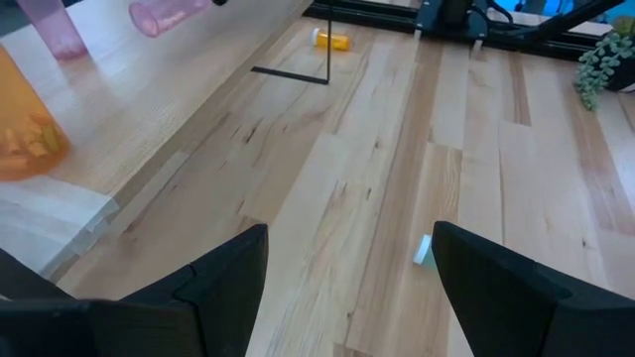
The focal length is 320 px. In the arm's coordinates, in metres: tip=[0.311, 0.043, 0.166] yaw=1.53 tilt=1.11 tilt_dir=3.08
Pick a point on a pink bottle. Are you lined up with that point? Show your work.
Pink bottle: at (47, 18)
Where the gripper would land if it went straight down: below the image
Offset right in the image ≈ -0.195 m
Offset up in the image ≈ 0.165 m
Image right, in the arm's axes = (cos(yaw), sin(yaw)) = (cos(1.53), sin(1.53)) = (0.041, 0.999)
Image up, in the arm's axes = (-sin(yaw), cos(yaw)) = (-0.999, 0.041)
Move = offset right × image right + offset up × image up = -0.195 × (0.041, 0.999) + 0.165 × (-0.999, 0.041) = (-0.173, -0.188) m
New position = tip + move = (0.311, 0.043) + (-0.173, -0.188) = (0.138, -0.145) m
Distance to move = √((-0.173)² + (-0.188)²) = 0.255 m
Lined up (within 0.02 m)? 0.255 ≥ 0.02, so no
